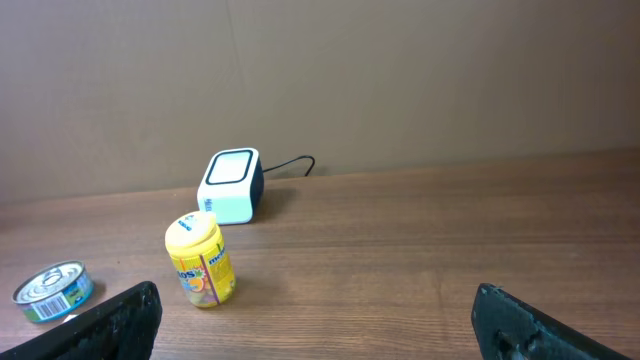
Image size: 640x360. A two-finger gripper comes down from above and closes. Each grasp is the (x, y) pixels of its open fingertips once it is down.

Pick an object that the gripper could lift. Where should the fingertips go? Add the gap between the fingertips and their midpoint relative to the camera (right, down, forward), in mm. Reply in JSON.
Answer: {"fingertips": [[160, 262], [231, 234]], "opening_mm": 77, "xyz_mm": [-129, 75, 350]}

